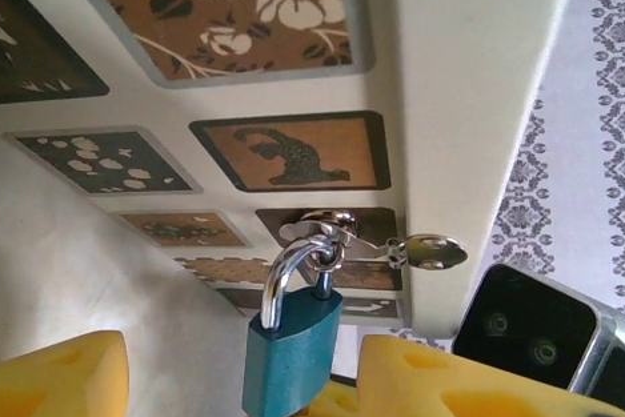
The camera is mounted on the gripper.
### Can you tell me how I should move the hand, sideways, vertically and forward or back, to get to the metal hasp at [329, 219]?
right 1.9 cm, then up 1.3 cm, then forward 2.7 cm

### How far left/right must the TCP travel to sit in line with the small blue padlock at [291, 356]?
right 1.0 cm

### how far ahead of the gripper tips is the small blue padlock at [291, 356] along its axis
1.2 cm

